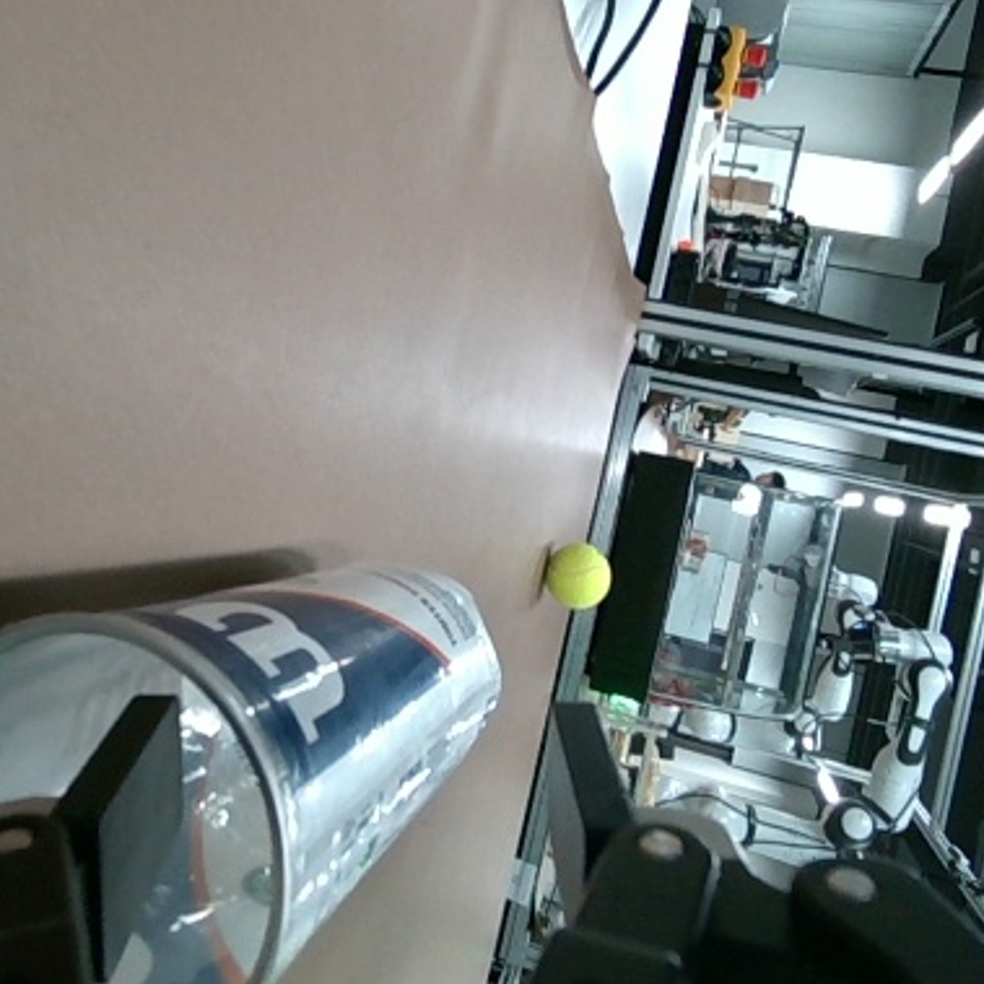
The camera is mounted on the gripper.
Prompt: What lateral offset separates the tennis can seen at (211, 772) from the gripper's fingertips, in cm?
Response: Left 3.4 centimetres

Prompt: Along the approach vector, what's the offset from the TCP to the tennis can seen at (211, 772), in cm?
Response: Around 3.8 centimetres

